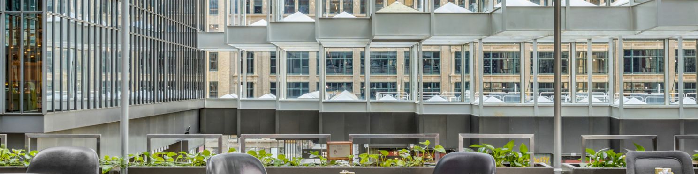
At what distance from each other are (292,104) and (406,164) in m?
15.2

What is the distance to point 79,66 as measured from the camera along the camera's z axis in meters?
17.4

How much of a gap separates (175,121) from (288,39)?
9.32 meters

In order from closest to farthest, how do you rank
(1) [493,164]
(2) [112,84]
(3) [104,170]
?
(1) [493,164] → (3) [104,170] → (2) [112,84]

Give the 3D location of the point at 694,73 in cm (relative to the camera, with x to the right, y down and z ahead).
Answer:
(877, -35, 1551)

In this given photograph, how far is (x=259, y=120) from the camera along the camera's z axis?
931 inches

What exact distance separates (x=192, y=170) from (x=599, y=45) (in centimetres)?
1396

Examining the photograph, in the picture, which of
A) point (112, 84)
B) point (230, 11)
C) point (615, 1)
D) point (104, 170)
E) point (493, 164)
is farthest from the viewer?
point (230, 11)

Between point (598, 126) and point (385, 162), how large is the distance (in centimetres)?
1226

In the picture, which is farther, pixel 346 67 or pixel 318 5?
pixel 346 67

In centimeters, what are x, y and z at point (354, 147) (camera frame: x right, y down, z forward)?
(7, 70, 701)

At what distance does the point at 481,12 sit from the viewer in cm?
1540

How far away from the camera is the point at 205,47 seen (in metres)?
22.5

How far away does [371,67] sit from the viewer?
2117 cm

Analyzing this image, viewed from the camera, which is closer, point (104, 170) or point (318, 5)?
point (104, 170)

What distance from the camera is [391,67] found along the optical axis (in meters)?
21.0

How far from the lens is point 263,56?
82.4 ft

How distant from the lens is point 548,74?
59.0 feet

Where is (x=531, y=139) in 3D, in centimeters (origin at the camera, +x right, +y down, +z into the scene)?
(206, 59, 690)

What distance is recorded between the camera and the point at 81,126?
1701 cm

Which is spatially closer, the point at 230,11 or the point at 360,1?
the point at 360,1

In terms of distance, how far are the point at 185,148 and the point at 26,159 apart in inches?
76.7

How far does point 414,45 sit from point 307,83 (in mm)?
4518
